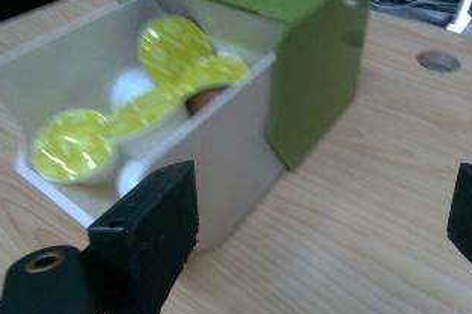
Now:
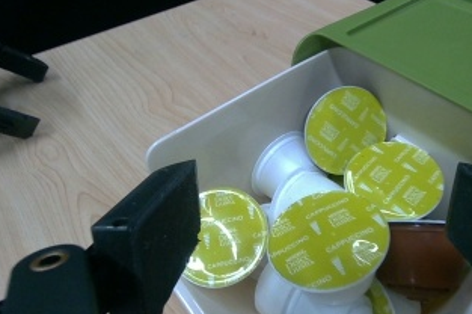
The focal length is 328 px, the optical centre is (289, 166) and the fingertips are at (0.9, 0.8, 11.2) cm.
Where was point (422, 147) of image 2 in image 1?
[238, 55]
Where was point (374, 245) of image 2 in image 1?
[171, 105]
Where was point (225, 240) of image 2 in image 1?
[79, 146]
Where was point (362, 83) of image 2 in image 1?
[180, 12]
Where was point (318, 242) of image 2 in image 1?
[135, 115]
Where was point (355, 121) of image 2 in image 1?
[181, 44]
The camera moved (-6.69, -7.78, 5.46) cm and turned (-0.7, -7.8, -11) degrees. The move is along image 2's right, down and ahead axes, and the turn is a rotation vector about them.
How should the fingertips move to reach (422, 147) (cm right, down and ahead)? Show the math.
Same point in image 1: (238, 55)
Lens distortion: small
Corrected for the turn = (238, 55) rotated by (0.7, 7.8, 11) degrees = (305, 48)
Parallax in x = 305 - 422 = -117 px
Pixels from centre = 305 - 289 = 16 px
Depth = (focal length * move right - pixels from centre * move ahead) / parallax = (328 * (-6.69) - 16 * 5.46) / (-117) = (-2194.32 - 87.36) / (-117) = -2281.68 / (-117) = 19.5 cm
Right of the camera = (x - centre x) * depth / focal length = (422 - 289) * 19.5 / 328 = 7.9 cm
Down from the camera = (y - centre y) * depth / focal length = (147 - 166) * 19.5 / 328 = -1.1 cm
From the fingertips = (right, down, depth) - fingertips = (7.9, -1.1, 19.5) - (0.9, 0.8, 11.2) = (7.0, -1.9, 8.3) cm
Between the fingers? no
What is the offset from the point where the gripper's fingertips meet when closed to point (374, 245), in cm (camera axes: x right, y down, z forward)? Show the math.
Same point in image 1: (171, 105)
Lens distortion: small
Corrected for the turn = (171, 105) rotated by (0.7, 7.8, 11) degrees = (232, 87)
Parallax in y = 87 - 245 = -158 px
Pixels from centre = 87 - 166 = -79 px
Depth = (focal length * move down - pixels from centre * move ahead) / parallax = (328 * (-7.78) - (-79) * 5.46) / (-158) = (-2551.84 - (-431.34)) / (-158) = -2120.5 / (-158) = 13.4 cm
Right of the camera = (x - centre x) * depth / focal length = (374 - 289) * 13.4 / 328 = 3.5 cm
Down from the camera = (y - centre y) * depth / focal length = (245 - 166) * 13.4 / 328 = 3.2 cm
From the fingertips = (right, down, depth) - fingertips = (3.5, 3.2, 13.4) - (0.9, 0.8, 11.2) = (2.6, 2.4, 2.2) cm
Between the fingers? no
